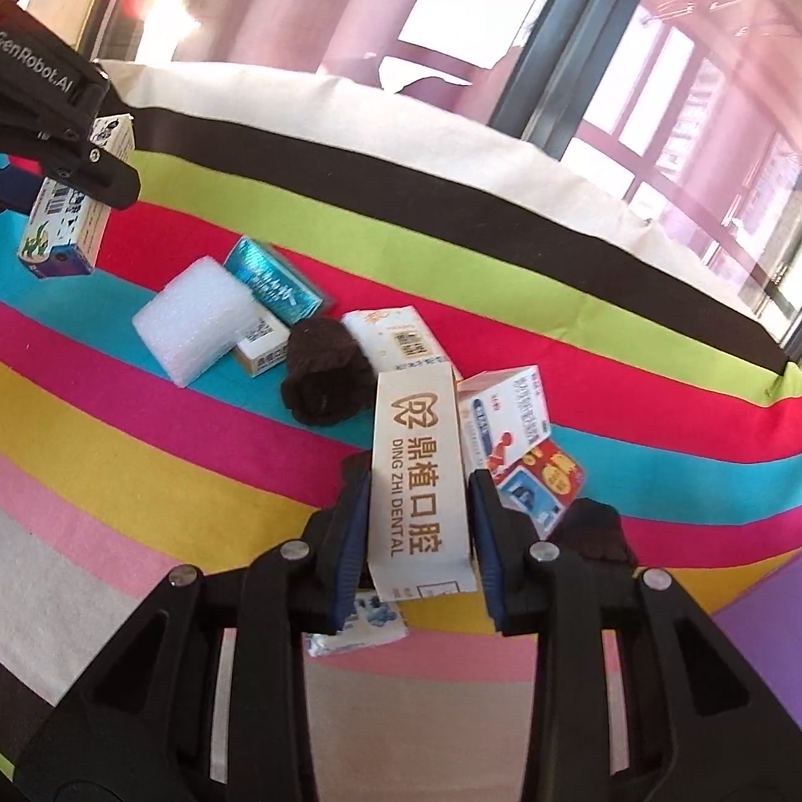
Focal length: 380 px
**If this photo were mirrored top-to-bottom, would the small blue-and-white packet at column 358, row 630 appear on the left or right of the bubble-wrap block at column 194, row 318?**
right

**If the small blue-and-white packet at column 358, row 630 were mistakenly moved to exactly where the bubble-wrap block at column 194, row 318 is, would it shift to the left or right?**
left

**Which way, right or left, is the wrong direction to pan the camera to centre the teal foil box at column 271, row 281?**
right

